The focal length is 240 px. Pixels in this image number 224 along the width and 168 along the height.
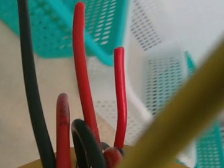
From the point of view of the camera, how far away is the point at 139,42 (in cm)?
63.3

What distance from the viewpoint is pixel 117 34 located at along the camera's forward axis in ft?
1.035

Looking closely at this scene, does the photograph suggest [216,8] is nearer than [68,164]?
No

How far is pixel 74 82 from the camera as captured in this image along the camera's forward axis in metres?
0.378

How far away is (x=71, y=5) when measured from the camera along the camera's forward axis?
41.7cm

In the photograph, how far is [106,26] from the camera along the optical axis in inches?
13.37

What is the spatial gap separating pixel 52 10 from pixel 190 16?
1.770 feet

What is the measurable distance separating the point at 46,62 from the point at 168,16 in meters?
0.454

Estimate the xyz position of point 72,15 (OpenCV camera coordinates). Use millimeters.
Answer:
(-39, -67, 230)

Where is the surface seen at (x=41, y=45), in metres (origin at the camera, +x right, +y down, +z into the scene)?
(-0.087, -0.049, 0.294)

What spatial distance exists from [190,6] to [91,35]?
16.34 inches

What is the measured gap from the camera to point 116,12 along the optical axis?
0.352 m

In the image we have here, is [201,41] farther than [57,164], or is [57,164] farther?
[201,41]

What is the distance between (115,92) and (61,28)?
0.117 m

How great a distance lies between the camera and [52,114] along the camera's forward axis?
32.0cm

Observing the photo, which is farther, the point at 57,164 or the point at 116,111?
the point at 116,111

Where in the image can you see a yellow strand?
(209, 82)

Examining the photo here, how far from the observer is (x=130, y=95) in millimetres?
297

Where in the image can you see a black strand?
(26, 45)
